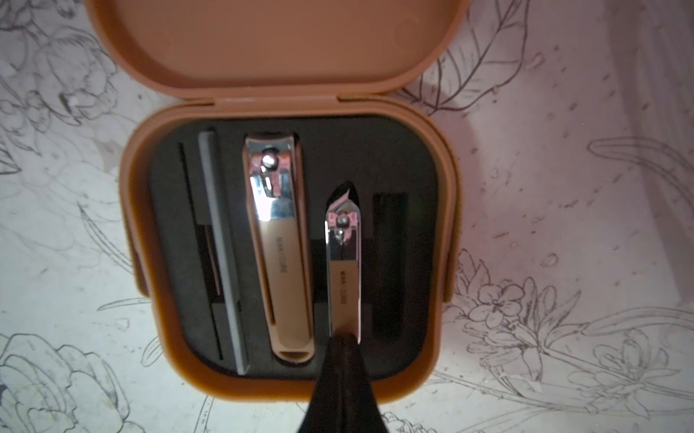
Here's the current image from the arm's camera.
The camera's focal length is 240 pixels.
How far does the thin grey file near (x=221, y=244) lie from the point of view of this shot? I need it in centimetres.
approx. 8.5 centimeters
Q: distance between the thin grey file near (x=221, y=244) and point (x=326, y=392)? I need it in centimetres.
approx. 5.5 centimeters
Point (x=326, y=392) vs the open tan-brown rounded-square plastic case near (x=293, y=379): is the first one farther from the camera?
no
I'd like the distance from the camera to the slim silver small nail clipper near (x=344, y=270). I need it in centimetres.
approx. 8.6 centimeters
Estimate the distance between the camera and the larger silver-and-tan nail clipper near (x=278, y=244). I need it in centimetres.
approx. 8.3 centimeters
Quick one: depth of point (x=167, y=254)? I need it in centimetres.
approx. 8.8 centimeters
